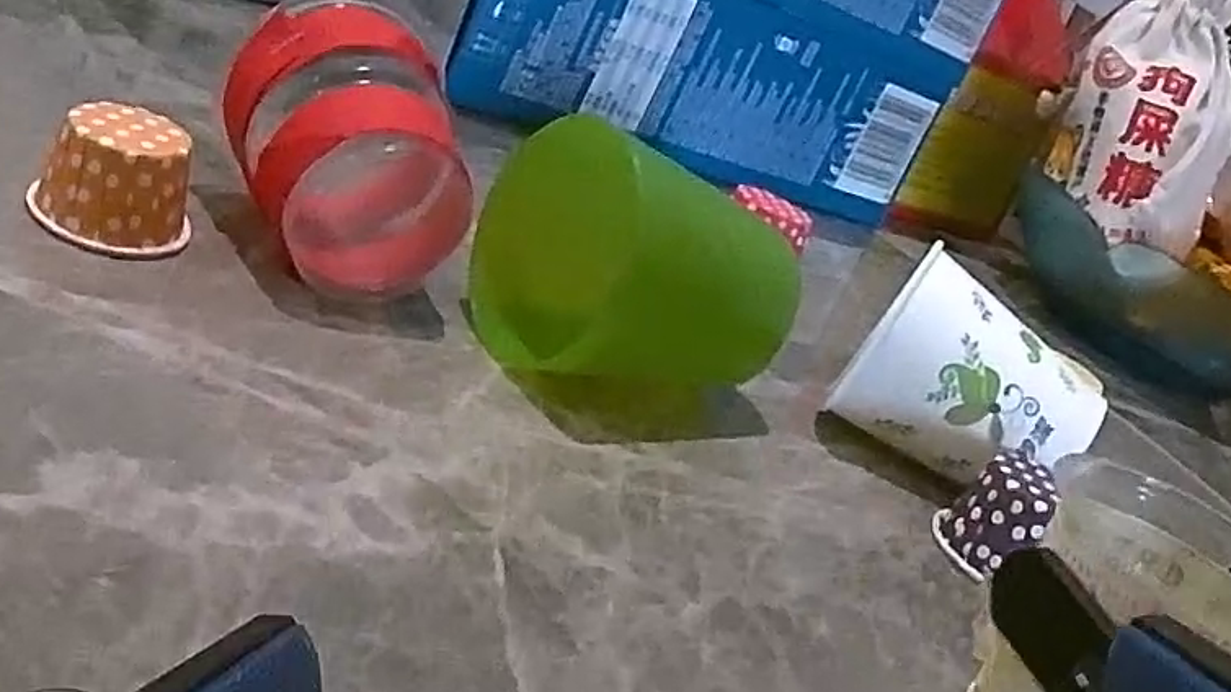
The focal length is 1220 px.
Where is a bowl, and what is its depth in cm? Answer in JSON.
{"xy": [1169, 302], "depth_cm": 64.9}
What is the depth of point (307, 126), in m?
0.308
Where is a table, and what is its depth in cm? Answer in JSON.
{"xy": [222, 465], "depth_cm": 23.6}
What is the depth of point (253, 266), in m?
0.323
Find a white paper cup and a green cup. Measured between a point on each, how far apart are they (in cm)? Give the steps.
White paper cup: at (957, 376), depth ≈ 37.7 cm
Green cup: at (631, 270), depth ≈ 31.3 cm
Gap across the image ≈ 10.2 cm
Depth gap = 37.7 - 31.3 = 6.4 cm
Straight-line distance = √(gap across the image² + depth gap²) = √(10.2² + 6.4²) = 12.0 cm
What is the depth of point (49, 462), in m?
0.208
